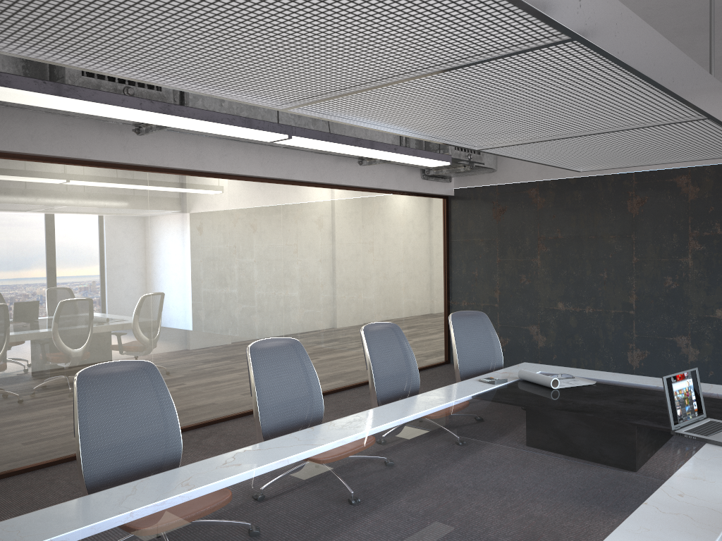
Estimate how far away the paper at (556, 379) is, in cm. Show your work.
Endpoints: (517, 375), (595, 383)
Physical size ≈ 53.3 cm
Apparent size = √((595 - 517)² + (383 - 375)²) = 78 px
Focal length ≈ 630 px
Depth = focal length × physical size / apparent size = 630 × 53.3 / 78 = 430.5 cm
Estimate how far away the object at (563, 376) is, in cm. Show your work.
Endpoints: (552, 375), (574, 377)
Physical size ≈ 15.8 cm
Apparent size = √((574 - 552)² + (377 - 375)²) = 22 px
Depth = focal length × physical size / apparent size = 630 × 15.8 / 22 = 452.5 cm
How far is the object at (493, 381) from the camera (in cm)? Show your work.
Endpoints: (479, 379), (507, 382)
Physical size ≈ 19.7 cm
Apparent size = √((507 - 479)² + (382 - 379)²) = 28 px
Depth = focal length × physical size / apparent size = 630 × 19.7 / 28 = 443.2 cm
